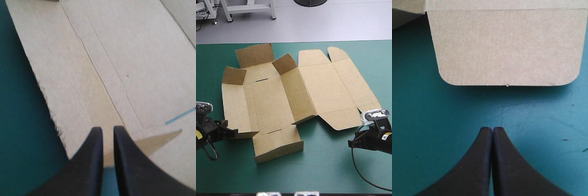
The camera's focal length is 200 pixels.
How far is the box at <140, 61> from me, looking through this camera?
13.0 inches
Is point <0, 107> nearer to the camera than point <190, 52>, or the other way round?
point <0, 107>
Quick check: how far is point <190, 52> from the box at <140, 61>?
3.6 inches
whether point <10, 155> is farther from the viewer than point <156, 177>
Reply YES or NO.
YES
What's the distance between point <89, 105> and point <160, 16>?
8.7 inches
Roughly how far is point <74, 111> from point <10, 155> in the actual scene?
4.0 inches
